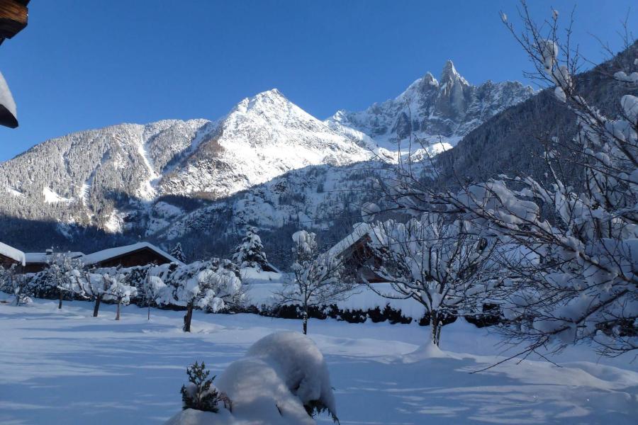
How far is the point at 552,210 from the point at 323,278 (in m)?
12.1

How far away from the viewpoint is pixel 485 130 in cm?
5212

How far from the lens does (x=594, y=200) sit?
4.26 meters

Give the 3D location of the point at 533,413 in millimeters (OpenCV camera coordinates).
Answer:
(2923, 2739, 4684)

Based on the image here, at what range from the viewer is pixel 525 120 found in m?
4.14

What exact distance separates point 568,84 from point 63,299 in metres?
39.0

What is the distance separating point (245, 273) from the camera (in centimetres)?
2612

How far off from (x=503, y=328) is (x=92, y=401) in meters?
6.16

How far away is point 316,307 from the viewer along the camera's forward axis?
1986cm

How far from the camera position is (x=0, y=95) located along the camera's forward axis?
221cm

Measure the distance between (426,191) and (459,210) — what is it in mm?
315

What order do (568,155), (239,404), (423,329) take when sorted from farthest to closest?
(423,329) → (568,155) → (239,404)

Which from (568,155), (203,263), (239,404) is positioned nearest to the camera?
(239,404)

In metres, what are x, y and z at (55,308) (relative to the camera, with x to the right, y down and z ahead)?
(-19.66, 7.17, 25.66)

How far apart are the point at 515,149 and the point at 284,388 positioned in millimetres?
4155

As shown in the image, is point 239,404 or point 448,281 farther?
point 448,281

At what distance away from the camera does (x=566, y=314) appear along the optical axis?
2.95 metres

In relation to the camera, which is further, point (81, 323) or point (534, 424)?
point (81, 323)

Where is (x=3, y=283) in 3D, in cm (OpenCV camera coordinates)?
(-2718, 613, 2958)

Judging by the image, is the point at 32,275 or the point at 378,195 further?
the point at 32,275

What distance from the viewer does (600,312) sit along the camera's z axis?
300cm

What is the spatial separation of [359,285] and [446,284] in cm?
1018

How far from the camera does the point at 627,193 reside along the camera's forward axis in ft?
12.7
